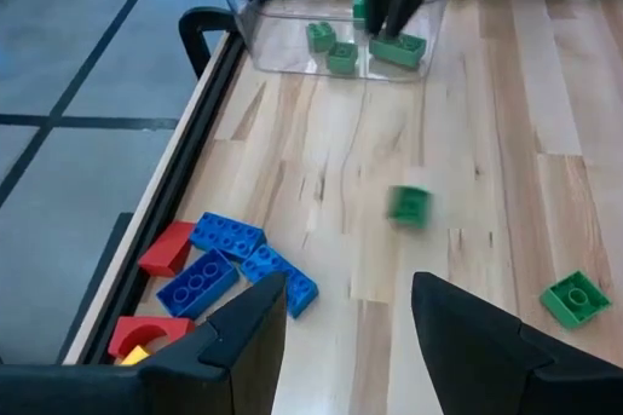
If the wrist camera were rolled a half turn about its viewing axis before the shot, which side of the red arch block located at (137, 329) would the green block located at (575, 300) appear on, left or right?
left
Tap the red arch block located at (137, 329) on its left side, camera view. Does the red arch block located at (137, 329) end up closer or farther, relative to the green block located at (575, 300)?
closer
